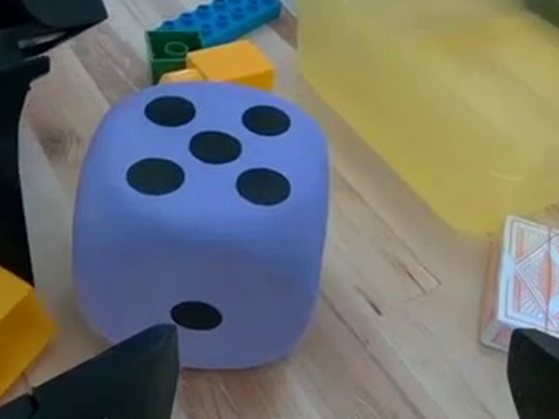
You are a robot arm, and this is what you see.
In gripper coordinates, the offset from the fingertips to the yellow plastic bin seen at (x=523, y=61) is 15 centimetres to the right, 4 centimetres up and 34 centimetres forward.
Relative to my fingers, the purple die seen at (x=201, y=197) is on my left.
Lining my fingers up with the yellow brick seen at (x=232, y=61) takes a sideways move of 4 centimetres to the left.
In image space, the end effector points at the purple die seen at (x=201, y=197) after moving up.
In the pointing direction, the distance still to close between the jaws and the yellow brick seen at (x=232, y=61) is 22 centimetres.
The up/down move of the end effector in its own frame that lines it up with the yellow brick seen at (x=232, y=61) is 4 centimetres up.
